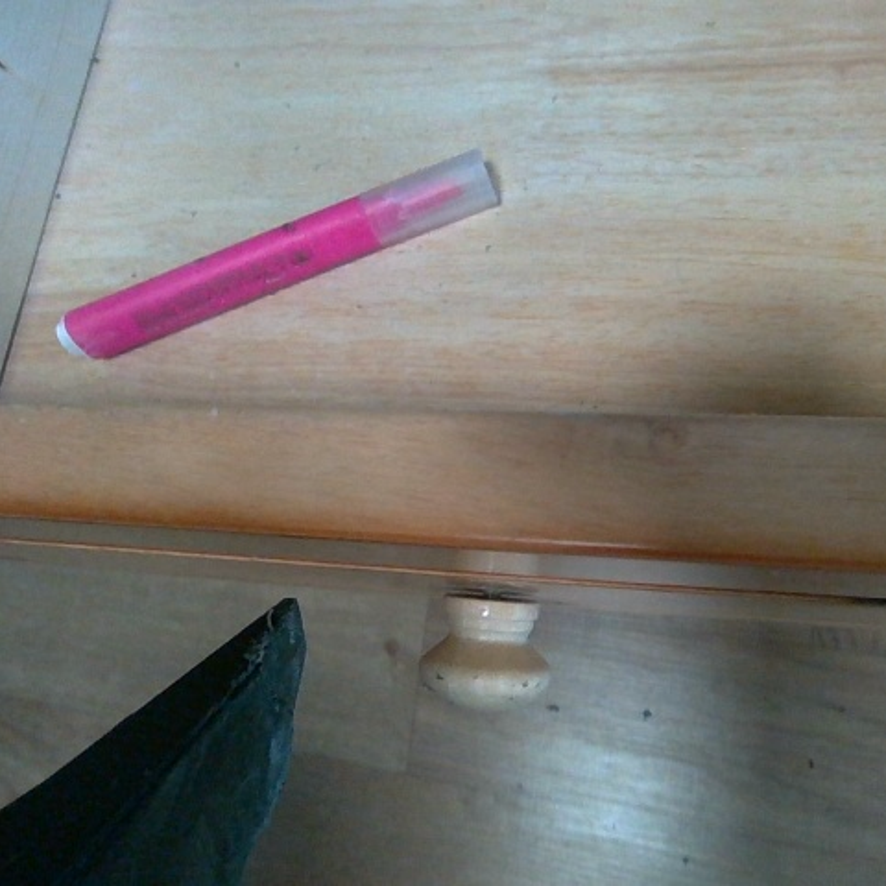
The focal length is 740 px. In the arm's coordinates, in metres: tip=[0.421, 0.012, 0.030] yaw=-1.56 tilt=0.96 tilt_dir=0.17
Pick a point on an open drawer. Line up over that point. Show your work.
Open drawer: at (532, 495)
Spot straight below the gripper: (588, 617)
Gap right in the image ≈ -0.001 m
Gap up in the image ≈ 0.007 m
Image right, in the arm's axes = (cos(yaw), sin(yaw)) = (cos(-1.56), sin(-1.56)) = (0.011, -1.000)
Image up, in the arm's axes = (-sin(yaw), cos(yaw)) = (1.000, 0.011)
Move = gap right * image right + gap up * image up = -0.001 * (0.011, -1.000) + 0.007 * (1.000, 0.011) = (0.007, 0.001) m
Goal = tip + move = (0.421, 0.012) + (0.007, 0.001) = (0.428, 0.013) m
Distance to move = sqrt(0.007^2 + 0.001^2) = 0.007 m
Lined up to begin with (within 0.02 m)? 0.007 < 0.02, so yes
